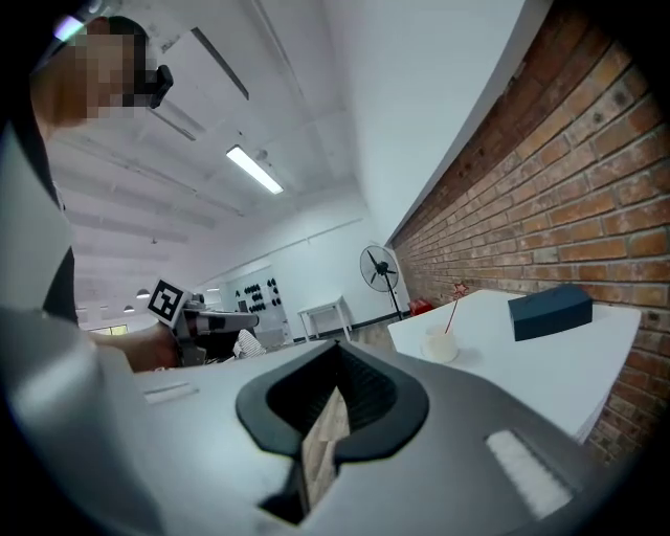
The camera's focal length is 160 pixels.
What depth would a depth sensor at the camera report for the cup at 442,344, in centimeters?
36 centimeters
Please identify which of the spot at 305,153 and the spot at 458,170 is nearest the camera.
The spot at 458,170
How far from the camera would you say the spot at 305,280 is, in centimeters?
336 centimeters
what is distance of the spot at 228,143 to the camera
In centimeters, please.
167 centimeters
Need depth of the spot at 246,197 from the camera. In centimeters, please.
308 centimeters
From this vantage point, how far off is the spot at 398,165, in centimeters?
103 centimeters
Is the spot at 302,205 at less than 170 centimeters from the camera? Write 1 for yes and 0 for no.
0
